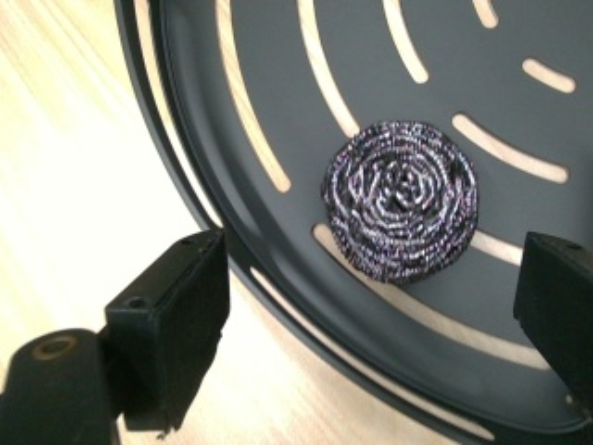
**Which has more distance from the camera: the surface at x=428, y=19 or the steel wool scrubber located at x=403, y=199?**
The surface at x=428, y=19

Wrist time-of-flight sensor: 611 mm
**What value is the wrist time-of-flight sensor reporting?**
611 mm

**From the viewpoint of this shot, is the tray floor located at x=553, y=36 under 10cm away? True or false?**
False

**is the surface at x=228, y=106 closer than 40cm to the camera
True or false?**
True

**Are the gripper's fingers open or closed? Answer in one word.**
Open

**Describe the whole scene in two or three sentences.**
A round, coiled scouring pad with a dark metallic sheen sits on a dark, round tray with curved slots cut through it. The tray rests on a pale wood-grain surface. Black gripper fingers reach in from the left and right edges of the view.

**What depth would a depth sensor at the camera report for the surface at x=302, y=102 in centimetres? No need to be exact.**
19cm

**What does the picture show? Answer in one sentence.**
It shows a shiny, dark scouring pad lying on a slotted dark tray, with a black gripper's fingers on either side.

